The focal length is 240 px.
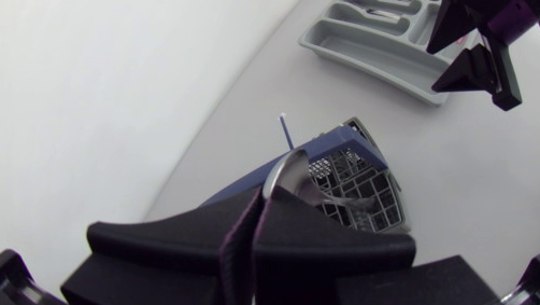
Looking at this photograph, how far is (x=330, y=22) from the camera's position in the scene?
486mm

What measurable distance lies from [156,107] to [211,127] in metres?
0.178

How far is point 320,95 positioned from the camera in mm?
505

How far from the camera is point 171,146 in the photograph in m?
0.735

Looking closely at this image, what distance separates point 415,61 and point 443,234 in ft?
1.004

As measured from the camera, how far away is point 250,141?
0.588 meters

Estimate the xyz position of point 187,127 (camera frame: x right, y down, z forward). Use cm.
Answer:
(-26.0, -7.4, 73.6)

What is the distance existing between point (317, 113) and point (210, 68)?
1.248ft

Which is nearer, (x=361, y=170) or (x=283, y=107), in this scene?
(x=361, y=170)

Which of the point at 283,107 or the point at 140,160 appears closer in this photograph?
the point at 283,107

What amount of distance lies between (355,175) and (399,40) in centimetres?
29.5

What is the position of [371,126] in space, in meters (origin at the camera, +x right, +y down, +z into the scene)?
(0.179, -0.043, 0.401)

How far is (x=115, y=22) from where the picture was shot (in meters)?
0.470

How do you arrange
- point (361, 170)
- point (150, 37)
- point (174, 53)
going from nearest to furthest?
point (361, 170), point (150, 37), point (174, 53)

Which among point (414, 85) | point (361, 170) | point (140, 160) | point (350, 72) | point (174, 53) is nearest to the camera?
point (361, 170)

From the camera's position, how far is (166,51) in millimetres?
587

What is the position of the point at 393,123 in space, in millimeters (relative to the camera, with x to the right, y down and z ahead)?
(210, -46, 377)

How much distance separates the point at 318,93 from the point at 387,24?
0.730ft

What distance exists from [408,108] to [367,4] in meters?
0.321

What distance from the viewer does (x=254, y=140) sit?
22.76 inches

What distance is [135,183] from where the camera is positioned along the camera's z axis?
71.7cm

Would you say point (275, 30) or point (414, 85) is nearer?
point (414, 85)

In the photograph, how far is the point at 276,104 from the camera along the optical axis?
58.0 centimetres
